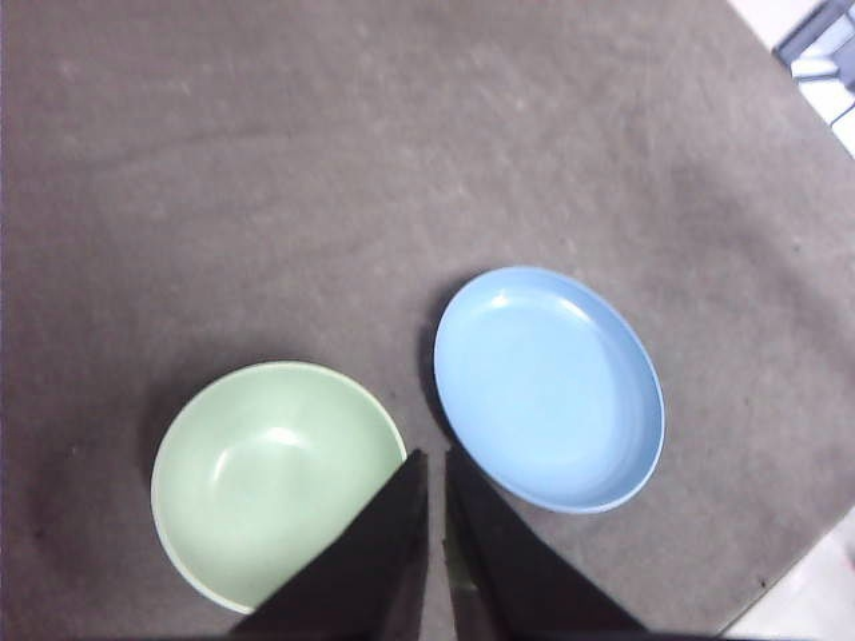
**the blue plate vs the green bowl, which is further away**
blue plate

**Grasp planning: width of the blue plate? Measure in m. Leave out the unit.**
0.200

**how far away is the green bowl located at (283, 448) from the blue plate located at (551, 394)
Measure in m. Leave out the unit.**
0.211

